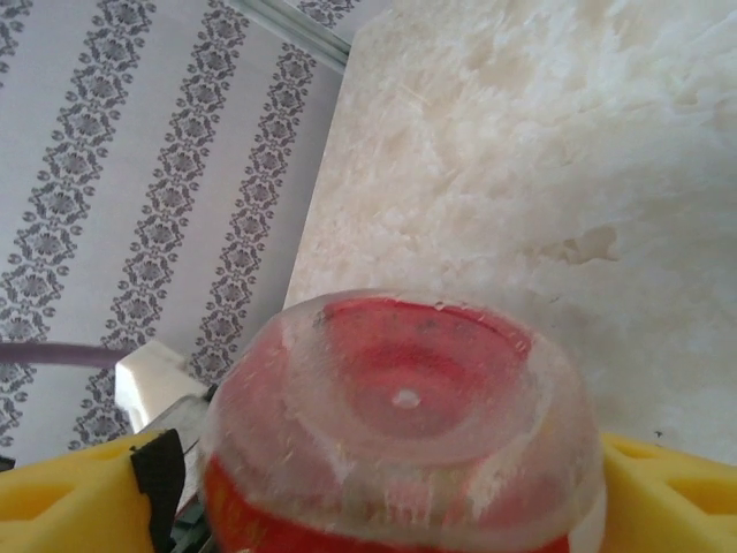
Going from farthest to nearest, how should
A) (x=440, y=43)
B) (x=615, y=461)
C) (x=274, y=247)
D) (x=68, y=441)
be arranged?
(x=274, y=247) > (x=68, y=441) > (x=440, y=43) > (x=615, y=461)

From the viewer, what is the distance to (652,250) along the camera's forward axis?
0.286 m

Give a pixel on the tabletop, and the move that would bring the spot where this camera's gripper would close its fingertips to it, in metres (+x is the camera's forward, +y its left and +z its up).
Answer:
(518, 150), offset (0.310, -0.134, 0.152)

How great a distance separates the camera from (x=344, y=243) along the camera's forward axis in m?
0.625

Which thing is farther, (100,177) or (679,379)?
(100,177)

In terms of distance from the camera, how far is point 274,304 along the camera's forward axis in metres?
0.802

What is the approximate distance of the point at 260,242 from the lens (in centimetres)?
78.7

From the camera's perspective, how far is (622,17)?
1.151 ft

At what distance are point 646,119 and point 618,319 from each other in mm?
143

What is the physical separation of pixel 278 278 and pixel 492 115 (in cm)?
48.3

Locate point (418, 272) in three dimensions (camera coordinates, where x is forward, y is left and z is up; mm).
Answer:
(475, -52, 9)

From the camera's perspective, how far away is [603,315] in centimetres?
30.1

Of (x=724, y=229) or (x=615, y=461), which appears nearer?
(x=615, y=461)

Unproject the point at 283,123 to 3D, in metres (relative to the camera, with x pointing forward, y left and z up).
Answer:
(0.809, 0.152, 0.282)

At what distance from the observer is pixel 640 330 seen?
279mm

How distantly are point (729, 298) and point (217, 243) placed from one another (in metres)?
0.677

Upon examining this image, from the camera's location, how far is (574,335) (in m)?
0.314

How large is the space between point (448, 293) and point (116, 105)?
1.883 feet

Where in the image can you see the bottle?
[403, 403]
